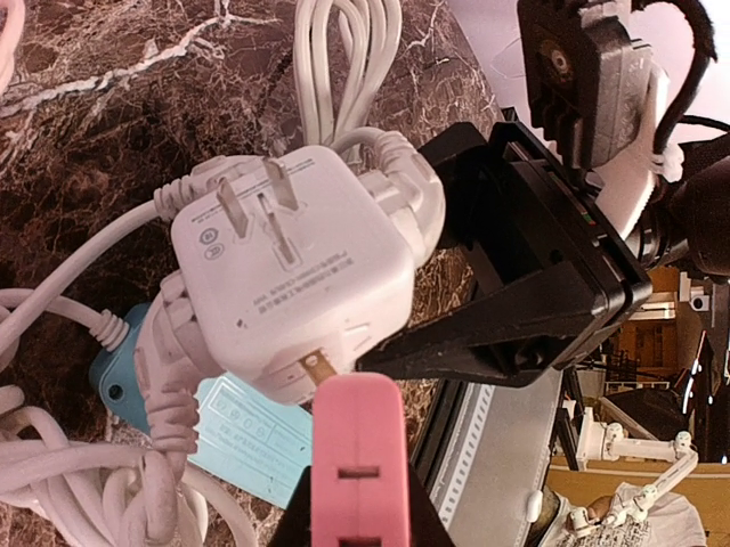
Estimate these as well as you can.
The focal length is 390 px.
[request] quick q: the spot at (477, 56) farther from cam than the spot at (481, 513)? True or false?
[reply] True
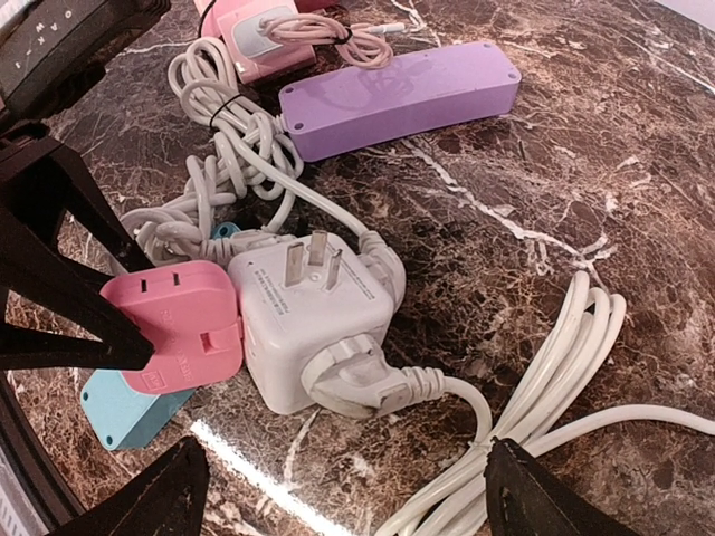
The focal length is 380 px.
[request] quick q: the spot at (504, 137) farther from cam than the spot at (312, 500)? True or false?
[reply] True
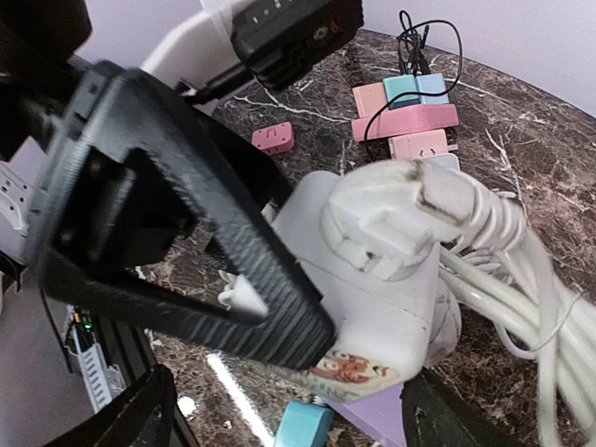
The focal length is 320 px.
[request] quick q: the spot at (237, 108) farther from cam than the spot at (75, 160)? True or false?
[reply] True
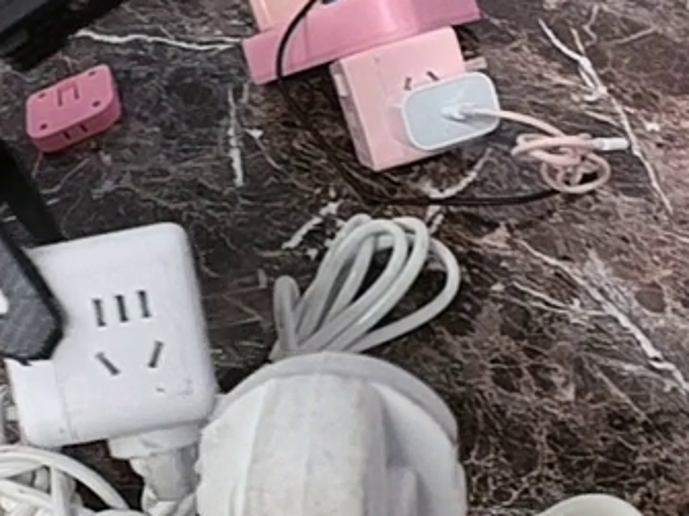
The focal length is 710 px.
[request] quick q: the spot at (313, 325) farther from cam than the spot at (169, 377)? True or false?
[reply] True
